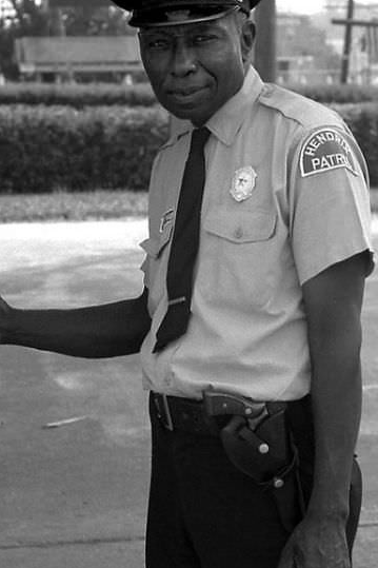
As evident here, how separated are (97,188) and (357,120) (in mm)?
3490

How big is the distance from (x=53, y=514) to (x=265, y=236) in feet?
9.53

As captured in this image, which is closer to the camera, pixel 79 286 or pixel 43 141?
pixel 79 286

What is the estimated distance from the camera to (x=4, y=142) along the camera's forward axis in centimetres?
1785

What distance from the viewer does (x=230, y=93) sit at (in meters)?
2.32

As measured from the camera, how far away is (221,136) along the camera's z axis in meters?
2.33

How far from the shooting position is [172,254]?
7.72 feet

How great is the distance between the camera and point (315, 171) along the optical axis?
7.18 ft

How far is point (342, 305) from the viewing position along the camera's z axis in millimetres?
2211

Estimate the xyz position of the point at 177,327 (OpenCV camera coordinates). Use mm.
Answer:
(-19, 70, 2306)

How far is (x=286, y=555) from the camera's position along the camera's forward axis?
2248 millimetres

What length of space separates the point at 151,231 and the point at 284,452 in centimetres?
50

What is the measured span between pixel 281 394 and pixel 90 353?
55 cm

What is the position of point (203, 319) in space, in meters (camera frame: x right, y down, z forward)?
(0.02, 0.06, 2.28)

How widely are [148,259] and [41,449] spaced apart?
337 centimetres

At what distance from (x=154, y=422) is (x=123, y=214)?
42.1 feet

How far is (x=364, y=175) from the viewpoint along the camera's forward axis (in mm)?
2285

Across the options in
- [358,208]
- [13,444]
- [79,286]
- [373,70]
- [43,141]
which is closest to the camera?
[358,208]

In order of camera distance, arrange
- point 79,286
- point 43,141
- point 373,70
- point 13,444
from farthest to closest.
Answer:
1. point 373,70
2. point 43,141
3. point 79,286
4. point 13,444

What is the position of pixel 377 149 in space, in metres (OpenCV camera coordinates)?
(2.42, -1.73, 18.50)

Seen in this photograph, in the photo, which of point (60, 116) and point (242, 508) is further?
point (60, 116)

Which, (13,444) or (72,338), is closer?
(72,338)

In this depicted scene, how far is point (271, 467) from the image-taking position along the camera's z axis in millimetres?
2249
